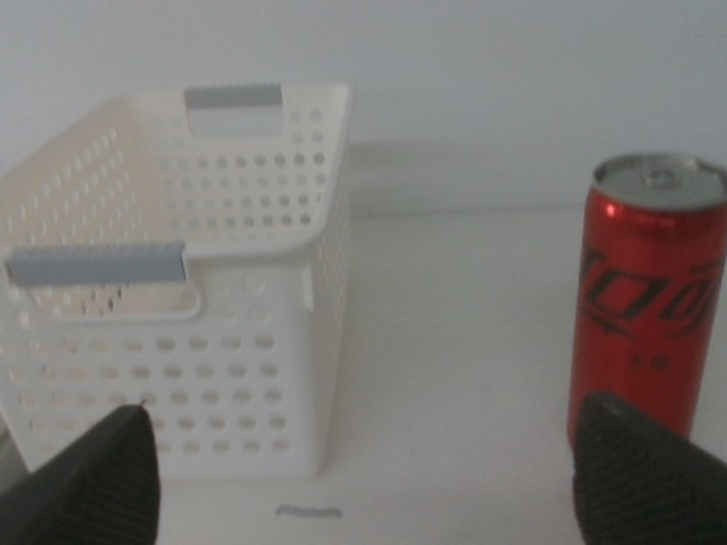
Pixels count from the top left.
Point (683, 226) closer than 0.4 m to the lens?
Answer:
Yes
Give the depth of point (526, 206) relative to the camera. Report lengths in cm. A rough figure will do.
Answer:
65 cm
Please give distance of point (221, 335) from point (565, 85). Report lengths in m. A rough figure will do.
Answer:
0.42 m
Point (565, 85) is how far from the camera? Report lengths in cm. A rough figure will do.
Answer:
59 cm
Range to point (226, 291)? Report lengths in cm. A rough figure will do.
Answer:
28 cm
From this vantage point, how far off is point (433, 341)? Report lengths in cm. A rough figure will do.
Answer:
46 cm
